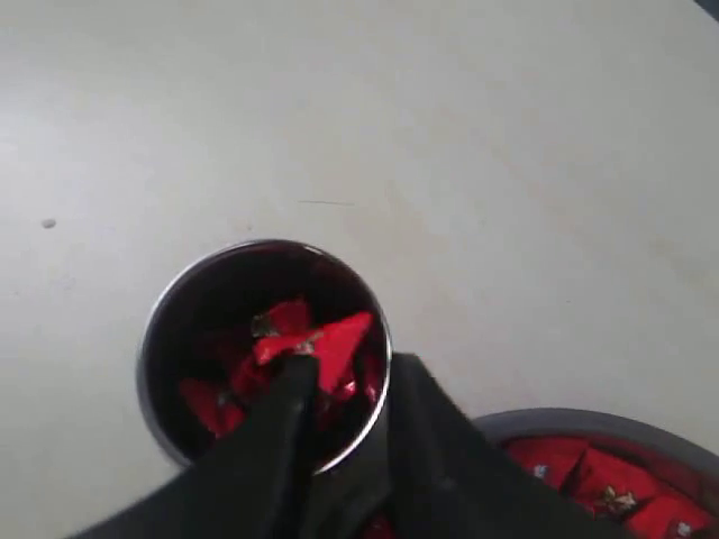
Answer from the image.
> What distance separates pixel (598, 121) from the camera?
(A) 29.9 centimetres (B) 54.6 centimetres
(A)
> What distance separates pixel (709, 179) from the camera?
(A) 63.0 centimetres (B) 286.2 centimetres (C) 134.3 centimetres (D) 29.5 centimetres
(D)
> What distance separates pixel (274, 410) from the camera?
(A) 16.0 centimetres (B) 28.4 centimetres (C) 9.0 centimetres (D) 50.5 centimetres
(C)
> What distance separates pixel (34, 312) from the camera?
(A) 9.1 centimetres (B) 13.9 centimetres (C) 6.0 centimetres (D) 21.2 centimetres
(D)
